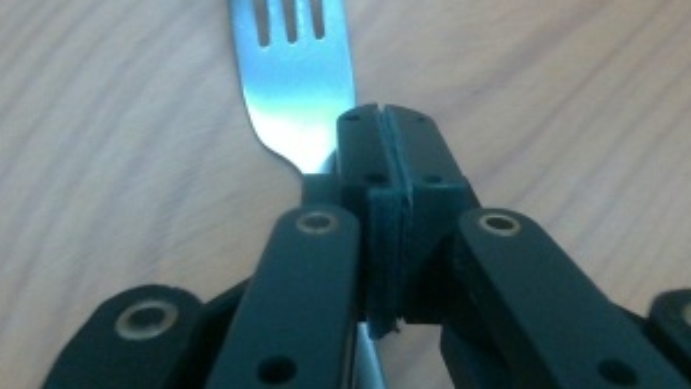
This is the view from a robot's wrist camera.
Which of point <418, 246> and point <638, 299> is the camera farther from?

point <638, 299>

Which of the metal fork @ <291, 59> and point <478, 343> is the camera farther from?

metal fork @ <291, 59>

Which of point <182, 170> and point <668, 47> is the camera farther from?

point <668, 47>

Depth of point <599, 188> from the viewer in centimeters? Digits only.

12.0

